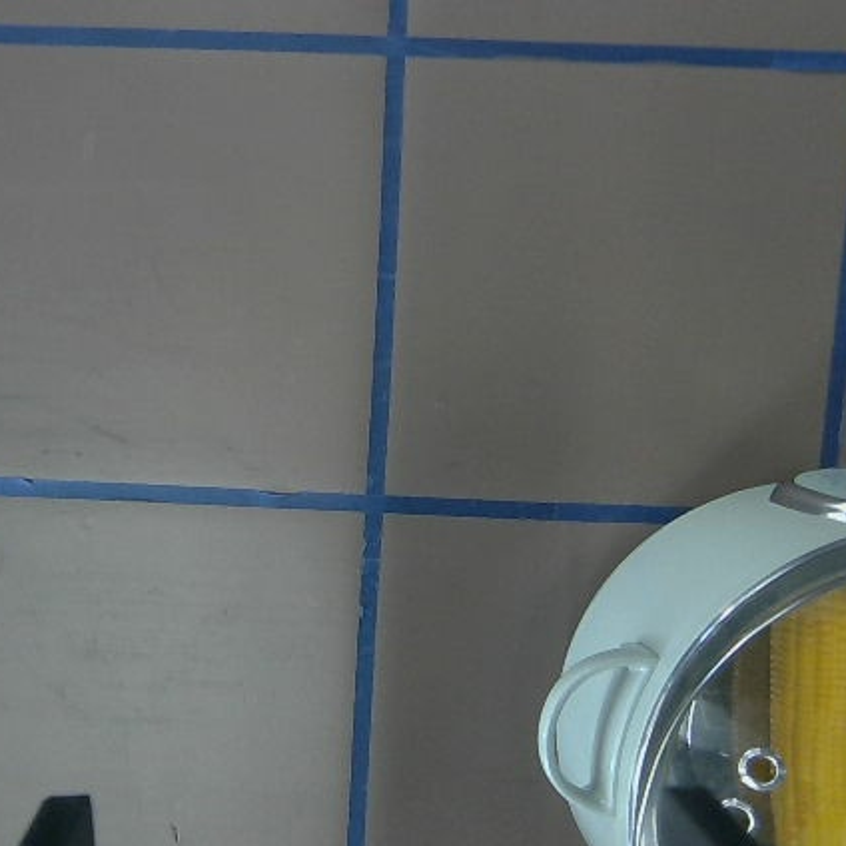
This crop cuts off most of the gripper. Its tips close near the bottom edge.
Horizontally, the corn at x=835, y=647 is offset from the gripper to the right.
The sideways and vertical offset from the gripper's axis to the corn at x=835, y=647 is 0.224 m right and 0.041 m down.
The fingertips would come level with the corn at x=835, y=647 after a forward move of 0.241 m.
